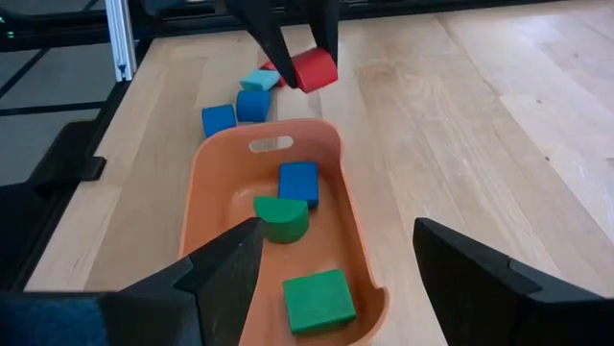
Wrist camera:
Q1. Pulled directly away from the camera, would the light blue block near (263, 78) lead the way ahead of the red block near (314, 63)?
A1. Yes.

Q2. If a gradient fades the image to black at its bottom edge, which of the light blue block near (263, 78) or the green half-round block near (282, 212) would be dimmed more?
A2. The green half-round block.

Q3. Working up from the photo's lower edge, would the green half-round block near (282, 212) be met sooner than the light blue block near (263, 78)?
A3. Yes.

